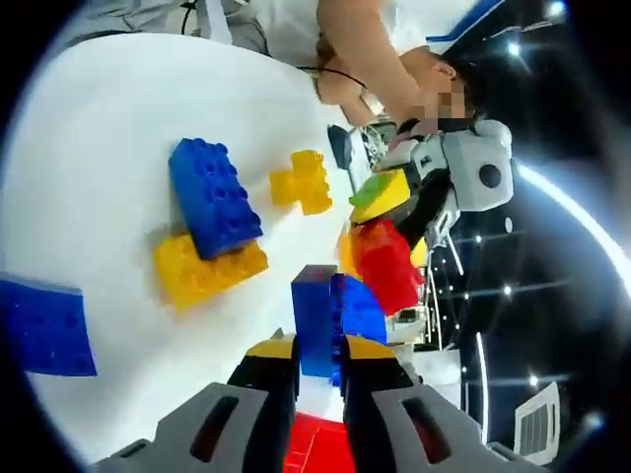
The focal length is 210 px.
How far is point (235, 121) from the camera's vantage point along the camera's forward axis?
14.5cm

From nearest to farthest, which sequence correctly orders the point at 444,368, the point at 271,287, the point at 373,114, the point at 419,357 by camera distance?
1. the point at 271,287
2. the point at 373,114
3. the point at 444,368
4. the point at 419,357

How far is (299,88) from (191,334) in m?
0.35

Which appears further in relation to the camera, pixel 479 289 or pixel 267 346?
pixel 479 289

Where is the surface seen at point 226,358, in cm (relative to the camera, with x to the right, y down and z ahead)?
(-6.4, 8.2, 11.5)

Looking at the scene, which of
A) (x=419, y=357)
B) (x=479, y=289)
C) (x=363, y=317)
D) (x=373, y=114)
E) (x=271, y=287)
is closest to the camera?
(x=271, y=287)

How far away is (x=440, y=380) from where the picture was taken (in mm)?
3393

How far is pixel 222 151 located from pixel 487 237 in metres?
4.23

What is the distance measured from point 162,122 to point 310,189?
14.2 cm

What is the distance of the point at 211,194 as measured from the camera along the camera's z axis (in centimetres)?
8.8

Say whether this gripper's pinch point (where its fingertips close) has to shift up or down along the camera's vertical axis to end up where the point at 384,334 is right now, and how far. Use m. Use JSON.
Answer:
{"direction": "down", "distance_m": 0.112}

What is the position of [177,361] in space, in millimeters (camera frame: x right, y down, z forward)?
(-80, 69, 81)

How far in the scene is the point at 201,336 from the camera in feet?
0.34

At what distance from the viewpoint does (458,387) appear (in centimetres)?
251.6

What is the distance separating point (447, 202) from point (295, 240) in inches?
6.37

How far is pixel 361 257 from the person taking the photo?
9.9 cm

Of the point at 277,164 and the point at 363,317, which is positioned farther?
the point at 363,317

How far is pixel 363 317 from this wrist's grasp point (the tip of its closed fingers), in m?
0.20

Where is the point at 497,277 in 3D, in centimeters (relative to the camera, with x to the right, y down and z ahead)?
(308.1, 67.6, 259.2)

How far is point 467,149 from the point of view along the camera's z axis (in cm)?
13.9

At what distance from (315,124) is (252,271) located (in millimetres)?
299

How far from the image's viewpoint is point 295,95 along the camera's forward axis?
25.7cm

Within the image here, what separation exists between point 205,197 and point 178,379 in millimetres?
104

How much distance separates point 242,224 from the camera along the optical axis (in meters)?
0.10

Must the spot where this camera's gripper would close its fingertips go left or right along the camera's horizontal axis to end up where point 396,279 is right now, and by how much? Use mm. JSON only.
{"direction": "right", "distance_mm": 25}

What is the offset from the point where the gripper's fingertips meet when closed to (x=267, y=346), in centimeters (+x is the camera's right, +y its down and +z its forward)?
(-3.6, -0.3, -3.9)

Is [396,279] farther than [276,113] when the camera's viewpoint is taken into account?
No
